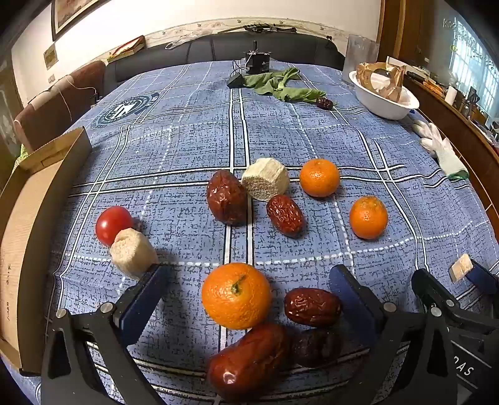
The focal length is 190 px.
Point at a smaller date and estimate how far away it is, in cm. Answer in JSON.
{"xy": [285, 215], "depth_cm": 12.0}
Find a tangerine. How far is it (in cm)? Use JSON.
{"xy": [236, 295], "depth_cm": 8.0}
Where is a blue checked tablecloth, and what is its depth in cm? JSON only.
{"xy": [175, 174], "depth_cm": 16.6}
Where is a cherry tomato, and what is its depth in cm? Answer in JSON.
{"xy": [113, 225], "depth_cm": 10.6}
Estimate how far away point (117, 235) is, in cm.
9.6
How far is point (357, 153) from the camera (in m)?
0.19
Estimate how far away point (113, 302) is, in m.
0.10
